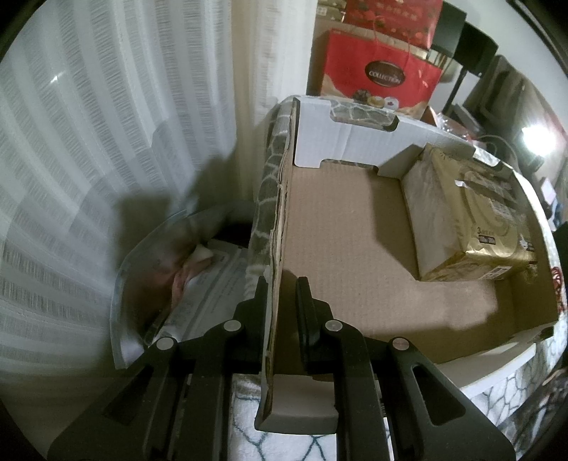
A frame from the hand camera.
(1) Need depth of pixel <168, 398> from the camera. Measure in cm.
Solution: 4
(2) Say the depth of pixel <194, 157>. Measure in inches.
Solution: 12
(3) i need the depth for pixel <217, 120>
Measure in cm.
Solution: 27
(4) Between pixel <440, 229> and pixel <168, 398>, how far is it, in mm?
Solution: 164
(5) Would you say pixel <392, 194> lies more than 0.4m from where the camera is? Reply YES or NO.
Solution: NO
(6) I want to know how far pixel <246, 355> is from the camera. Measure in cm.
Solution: 6
